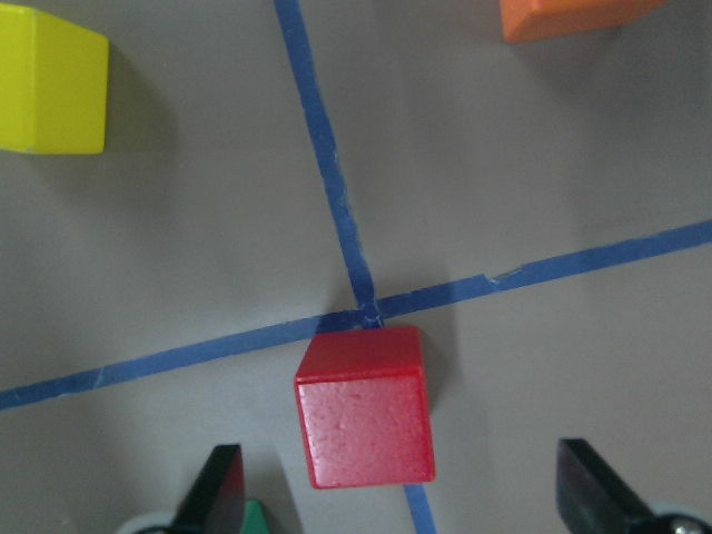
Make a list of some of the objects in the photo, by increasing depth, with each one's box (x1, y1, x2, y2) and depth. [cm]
- yellow cube: [0, 3, 109, 154], 18.7 cm
- red cube: [295, 327, 435, 488], 19.6 cm

